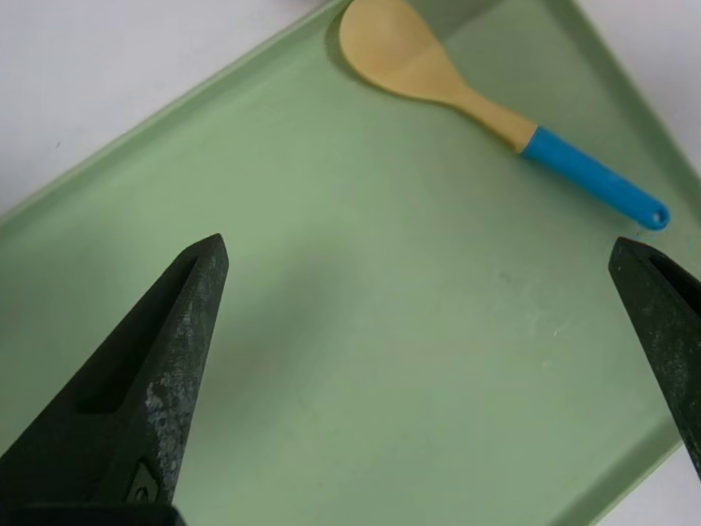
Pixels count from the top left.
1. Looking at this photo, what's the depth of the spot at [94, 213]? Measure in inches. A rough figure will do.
9 in
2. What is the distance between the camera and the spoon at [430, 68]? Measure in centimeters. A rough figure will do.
25 cm
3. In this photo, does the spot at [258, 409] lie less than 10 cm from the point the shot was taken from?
No
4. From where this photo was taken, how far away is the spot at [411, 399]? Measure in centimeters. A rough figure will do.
24 cm
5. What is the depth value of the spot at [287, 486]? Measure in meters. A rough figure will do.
0.23 m
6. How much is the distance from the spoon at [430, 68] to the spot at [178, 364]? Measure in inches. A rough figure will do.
8 in
